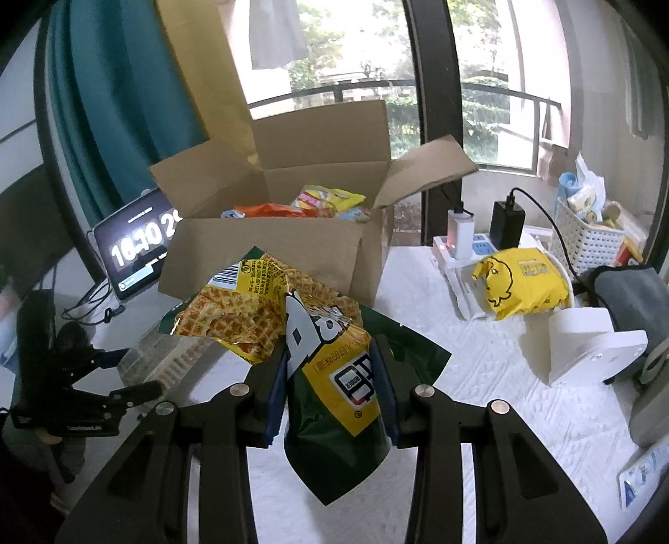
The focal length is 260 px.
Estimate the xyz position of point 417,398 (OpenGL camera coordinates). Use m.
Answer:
(0.027, -0.039, -0.070)

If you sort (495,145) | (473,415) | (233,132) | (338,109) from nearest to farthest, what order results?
(473,415) → (338,109) → (233,132) → (495,145)

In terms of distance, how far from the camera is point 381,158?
16.30 inches

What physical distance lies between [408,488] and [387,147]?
0.464 metres

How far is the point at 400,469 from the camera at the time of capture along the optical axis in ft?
0.529

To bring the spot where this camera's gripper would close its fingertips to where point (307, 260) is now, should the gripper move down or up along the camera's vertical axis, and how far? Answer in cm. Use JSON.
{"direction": "up", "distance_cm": 5.0}

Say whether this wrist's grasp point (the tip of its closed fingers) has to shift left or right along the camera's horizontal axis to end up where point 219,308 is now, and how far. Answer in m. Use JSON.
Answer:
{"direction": "left", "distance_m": 0.058}

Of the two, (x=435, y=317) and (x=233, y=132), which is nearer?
(x=435, y=317)

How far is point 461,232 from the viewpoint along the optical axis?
0.305 meters

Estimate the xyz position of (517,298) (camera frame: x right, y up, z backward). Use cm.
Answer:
(18.7, -2.5, -20.8)

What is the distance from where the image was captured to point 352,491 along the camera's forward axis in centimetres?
15.2

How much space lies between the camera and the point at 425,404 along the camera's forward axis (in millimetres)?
67

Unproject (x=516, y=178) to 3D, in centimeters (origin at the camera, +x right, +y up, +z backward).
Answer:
(137.4, 70.1, -145.5)

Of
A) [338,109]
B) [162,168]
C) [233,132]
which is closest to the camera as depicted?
[162,168]

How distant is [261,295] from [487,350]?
0.243m

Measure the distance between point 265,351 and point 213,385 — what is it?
0.193m

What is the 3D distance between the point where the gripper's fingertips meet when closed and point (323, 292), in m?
0.029

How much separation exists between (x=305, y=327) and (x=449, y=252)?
1.006ft

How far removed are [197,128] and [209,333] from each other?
0.447 meters

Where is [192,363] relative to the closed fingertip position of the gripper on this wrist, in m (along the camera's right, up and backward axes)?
(-0.142, -0.055, -0.096)

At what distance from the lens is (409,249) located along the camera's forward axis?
16.17 inches

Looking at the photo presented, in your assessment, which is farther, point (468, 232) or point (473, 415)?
point (468, 232)

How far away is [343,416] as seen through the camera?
90 millimetres

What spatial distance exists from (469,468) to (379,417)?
149mm

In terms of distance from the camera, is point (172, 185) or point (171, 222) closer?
point (172, 185)

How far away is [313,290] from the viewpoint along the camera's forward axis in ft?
0.452

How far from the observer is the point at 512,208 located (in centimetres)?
28.8
